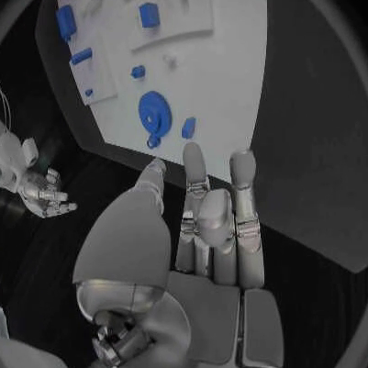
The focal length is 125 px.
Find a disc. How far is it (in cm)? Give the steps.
Location: (153, 115)
Edge pixels: (148, 92), (162, 136)
Apparent span = sqrt((162 - 148)**2 + (136 - 92)**2) = 46 px
Physical span ~ 6.1 cm
Distance = focal length * physical span / apparent span = 125 * 6.1 / 46 = 16.6 cm
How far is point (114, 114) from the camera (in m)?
0.232
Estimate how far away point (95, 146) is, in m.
0.412
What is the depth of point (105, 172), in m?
0.933
